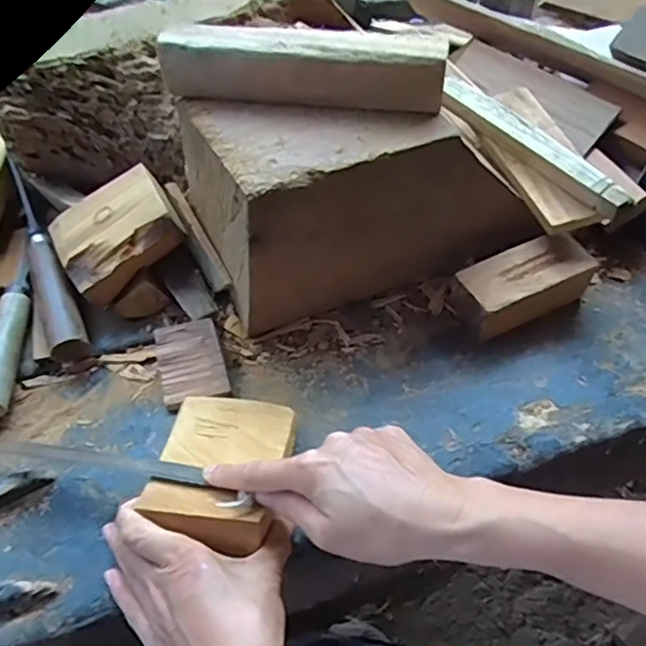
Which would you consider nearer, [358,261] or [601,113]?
[358,261]

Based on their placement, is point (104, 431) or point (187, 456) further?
point (104, 431)

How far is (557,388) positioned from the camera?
0.490 metres

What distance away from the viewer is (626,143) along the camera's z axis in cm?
57.6

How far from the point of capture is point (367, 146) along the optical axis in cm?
43.3

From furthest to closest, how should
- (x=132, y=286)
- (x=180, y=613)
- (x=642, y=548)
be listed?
(x=132, y=286)
(x=180, y=613)
(x=642, y=548)

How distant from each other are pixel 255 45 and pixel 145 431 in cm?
31.3

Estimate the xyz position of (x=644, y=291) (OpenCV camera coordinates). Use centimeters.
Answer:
(29.7, -2.9, 55.0)

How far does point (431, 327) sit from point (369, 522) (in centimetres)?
24.5

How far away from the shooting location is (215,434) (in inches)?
17.47

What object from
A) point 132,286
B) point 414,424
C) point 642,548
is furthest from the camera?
point 132,286

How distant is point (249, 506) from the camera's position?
1.262ft

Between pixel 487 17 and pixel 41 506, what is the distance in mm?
662

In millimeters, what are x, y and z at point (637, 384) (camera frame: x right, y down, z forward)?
(260, 50, 491)

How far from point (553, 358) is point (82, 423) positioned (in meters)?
0.399

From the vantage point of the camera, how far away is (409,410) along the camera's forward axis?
0.485m

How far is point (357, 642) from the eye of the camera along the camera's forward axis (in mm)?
533

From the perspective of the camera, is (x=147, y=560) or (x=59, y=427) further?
(x=59, y=427)

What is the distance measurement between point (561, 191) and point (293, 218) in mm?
240

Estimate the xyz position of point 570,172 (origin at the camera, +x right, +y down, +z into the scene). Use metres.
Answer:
(0.206, -0.125, 0.494)

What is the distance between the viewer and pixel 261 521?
37.5cm

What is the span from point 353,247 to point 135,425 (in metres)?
0.231

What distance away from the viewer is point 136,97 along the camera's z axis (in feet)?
1.810
